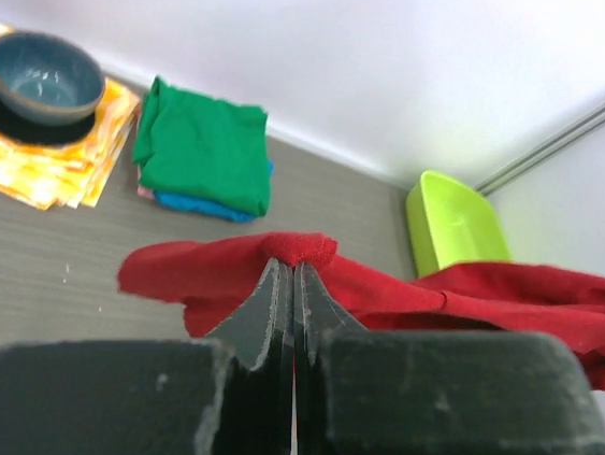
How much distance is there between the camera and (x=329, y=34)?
2.331 ft

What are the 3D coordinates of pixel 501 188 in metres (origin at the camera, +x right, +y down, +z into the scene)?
(0.510, -0.099, 1.076)

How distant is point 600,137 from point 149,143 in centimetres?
90.8

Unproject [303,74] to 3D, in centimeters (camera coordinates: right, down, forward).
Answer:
(0.2, -28.3, 77.7)

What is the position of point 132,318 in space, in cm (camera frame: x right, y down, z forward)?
(-22.0, 11.8, 54.5)

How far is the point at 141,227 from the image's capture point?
61.2cm

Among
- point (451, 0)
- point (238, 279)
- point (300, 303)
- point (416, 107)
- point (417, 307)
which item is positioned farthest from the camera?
point (416, 107)

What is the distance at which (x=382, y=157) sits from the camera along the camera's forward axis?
3.237ft

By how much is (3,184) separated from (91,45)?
31.1 cm

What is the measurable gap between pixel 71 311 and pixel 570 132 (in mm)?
1022

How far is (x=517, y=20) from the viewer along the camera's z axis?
27.67 inches

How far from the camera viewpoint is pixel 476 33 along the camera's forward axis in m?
0.721

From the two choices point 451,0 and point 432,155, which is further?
point 432,155

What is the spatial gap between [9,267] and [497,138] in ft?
3.099

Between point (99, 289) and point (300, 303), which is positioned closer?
point (300, 303)

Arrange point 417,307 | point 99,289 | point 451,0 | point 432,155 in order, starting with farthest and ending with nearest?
point 432,155 > point 451,0 > point 99,289 > point 417,307

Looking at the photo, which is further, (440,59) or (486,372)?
(440,59)

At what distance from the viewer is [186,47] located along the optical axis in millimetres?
717

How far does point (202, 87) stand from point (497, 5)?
1.734ft

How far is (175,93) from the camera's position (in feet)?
2.177

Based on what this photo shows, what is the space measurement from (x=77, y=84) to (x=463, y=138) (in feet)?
2.522

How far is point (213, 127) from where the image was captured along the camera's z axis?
664 millimetres

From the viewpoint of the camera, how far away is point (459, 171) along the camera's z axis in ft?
3.432
